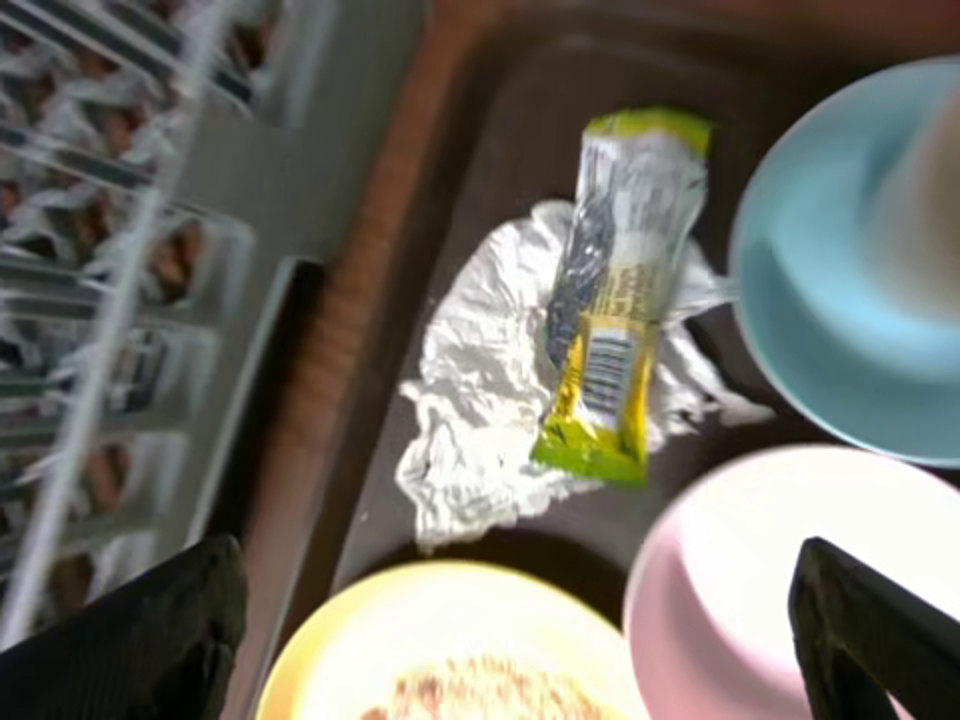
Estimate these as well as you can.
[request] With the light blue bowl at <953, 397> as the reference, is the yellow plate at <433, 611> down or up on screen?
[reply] down
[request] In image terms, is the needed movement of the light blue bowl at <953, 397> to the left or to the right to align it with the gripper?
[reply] left
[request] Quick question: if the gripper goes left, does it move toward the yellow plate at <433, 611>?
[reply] yep
